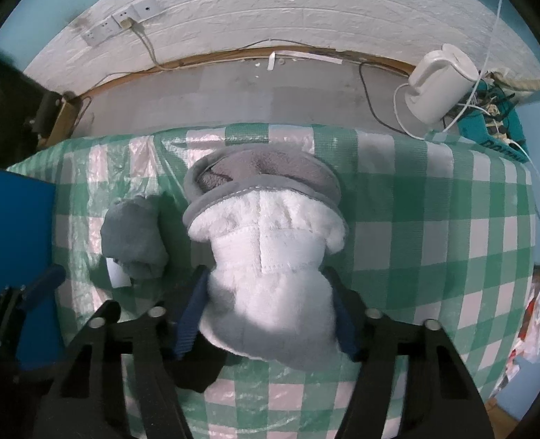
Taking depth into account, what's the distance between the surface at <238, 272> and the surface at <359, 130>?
It's about 0.117 metres.
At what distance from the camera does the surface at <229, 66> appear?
Maybe 0.563 metres.
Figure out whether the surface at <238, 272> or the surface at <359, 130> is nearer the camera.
The surface at <238, 272> is the nearer one.
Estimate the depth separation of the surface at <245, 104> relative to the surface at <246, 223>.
by 0.456 metres
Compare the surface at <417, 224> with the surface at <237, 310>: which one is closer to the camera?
Should be the surface at <237, 310>.
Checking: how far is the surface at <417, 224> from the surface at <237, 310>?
It comes to 0.139 metres.
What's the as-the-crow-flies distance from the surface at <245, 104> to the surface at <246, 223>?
0.563 metres
